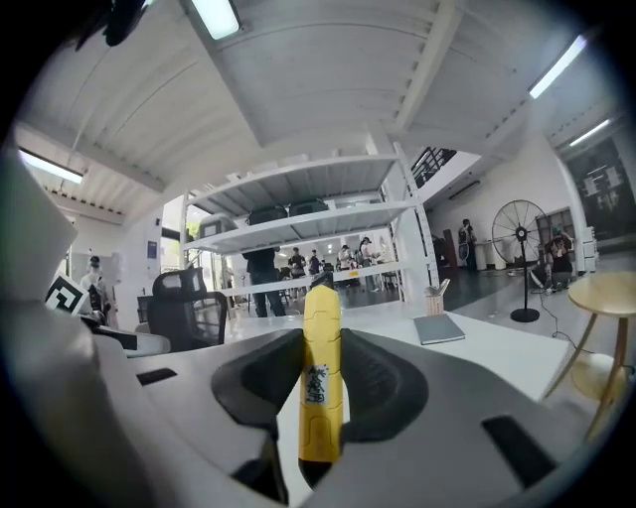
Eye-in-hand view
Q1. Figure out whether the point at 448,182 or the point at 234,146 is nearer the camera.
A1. the point at 234,146

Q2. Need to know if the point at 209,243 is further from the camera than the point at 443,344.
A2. yes

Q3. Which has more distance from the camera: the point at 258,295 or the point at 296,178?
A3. the point at 258,295

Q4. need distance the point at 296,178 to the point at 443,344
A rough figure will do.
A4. approx. 149 centimetres

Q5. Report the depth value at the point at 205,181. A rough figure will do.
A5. approx. 191 centimetres

